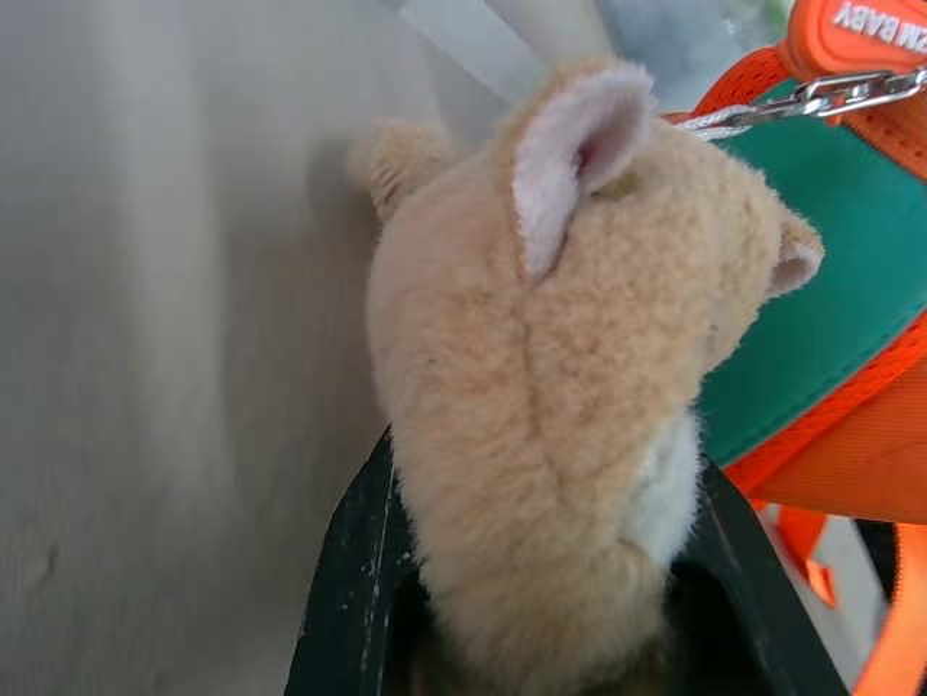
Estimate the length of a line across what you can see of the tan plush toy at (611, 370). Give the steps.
True size ~ 5.1 cm
Edges: (544, 85), (664, 591)
Size in pixels = sqrt((664 - 544)**2 + (591 - 85)**2) = 520 px
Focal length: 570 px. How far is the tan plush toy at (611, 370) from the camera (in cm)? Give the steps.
Distance from the camera = focal length * true size / size in pixels = 570 * 5.1 / 520 = 5.6 cm
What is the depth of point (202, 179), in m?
0.101
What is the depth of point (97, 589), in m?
0.069
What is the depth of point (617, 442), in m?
0.054
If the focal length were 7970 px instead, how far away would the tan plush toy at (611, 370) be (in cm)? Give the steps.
Distance from the camera = focal length * true size / size in pixels = 7970 * 5.1 / 520 = 78.2 cm
